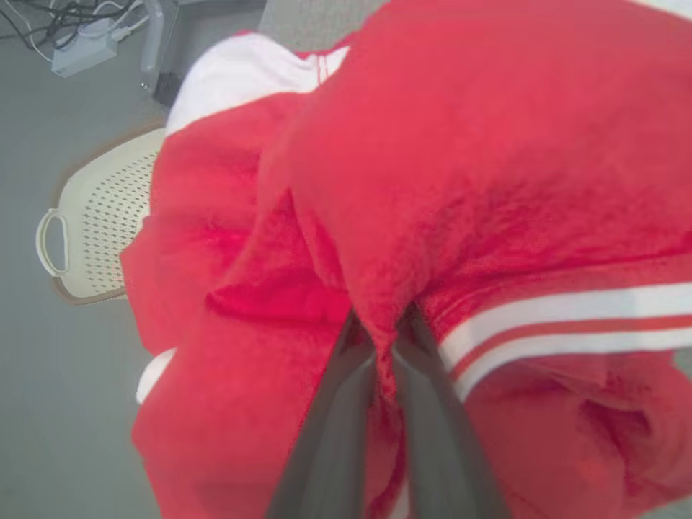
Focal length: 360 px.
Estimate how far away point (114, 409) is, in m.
0.587
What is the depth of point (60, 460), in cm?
58.2
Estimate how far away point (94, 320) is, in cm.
64.1
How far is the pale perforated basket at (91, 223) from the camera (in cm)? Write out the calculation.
True size ≈ 25.1 cm
Edge pixels: (69, 302), (115, 141)
Size in pixels = √((115 - 69)² + (302 - 141)²) = 167 px
Depth = focal length · true size / size in pixels = 360 · 25.1 / 167 = 54.1 cm
